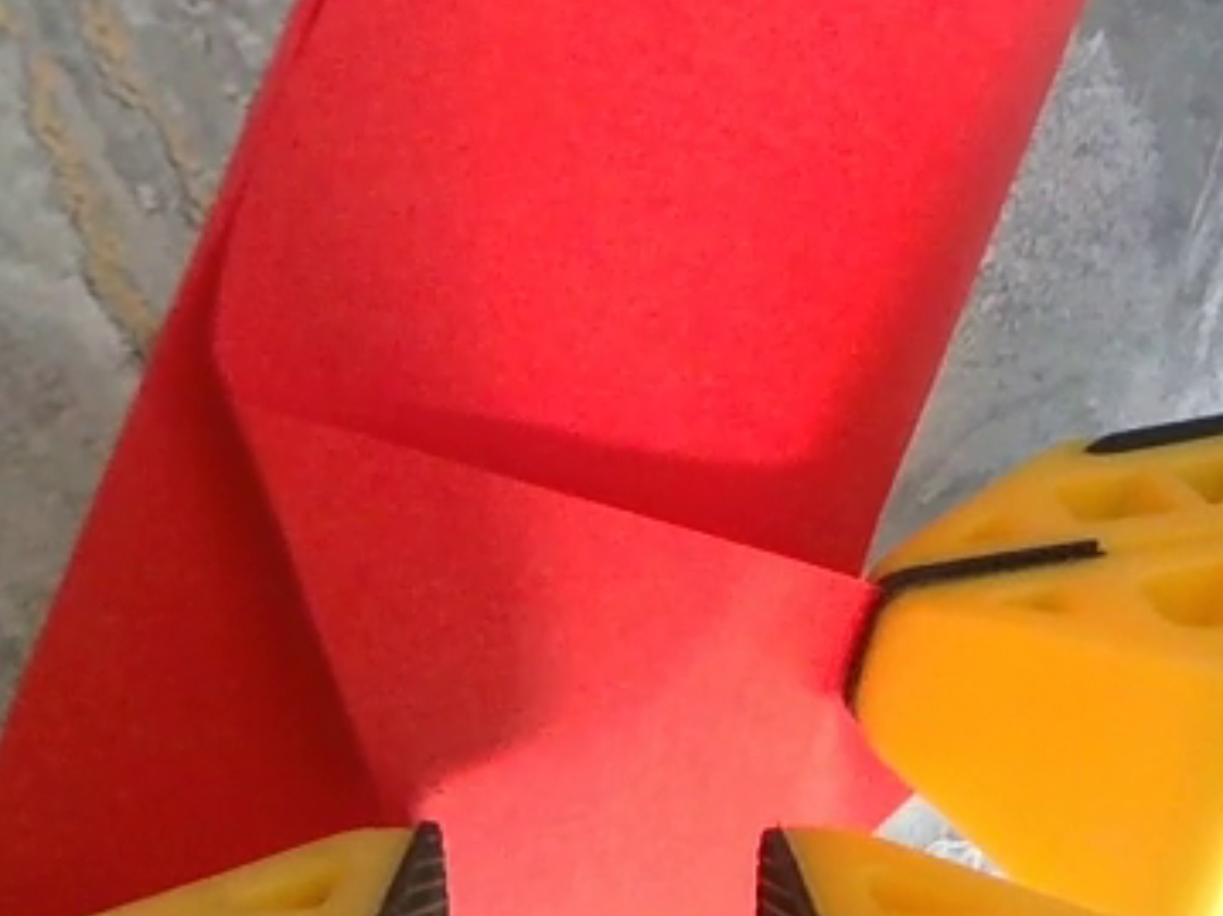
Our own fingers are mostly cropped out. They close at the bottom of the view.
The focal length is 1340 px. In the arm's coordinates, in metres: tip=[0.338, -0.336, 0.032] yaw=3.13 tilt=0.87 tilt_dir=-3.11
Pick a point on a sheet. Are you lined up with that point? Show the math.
Sheet: pixel (635, 158)
Going straight down, the gripper lands at: (459, 810)
Error right in the image ≈ 0.020 m
Error up in the image ≈ 0.045 m
Image right, in the arm's axes = (cos(yaw), sin(yaw)) = (cos(3.13), sin(3.13)) = (-1.000, 0.012)
Image up, in the arm's axes = (-sin(yaw), cos(yaw)) = (-0.012, -1.000)
Move = error right × image right + error up × image up = 0.020 × (-1.000, 0.012) + 0.045 × (-0.012, -1.000) = (-0.021, -0.045) m
Target = tip + move = (0.338, -0.336) + (-0.021, -0.045) = (0.317, -0.381) m
Length of the move = √((-0.021)² + (-0.045)²) = 0.050 m
Lined up (within 0.02 m)? 0.050 ≥ 0.02, so no
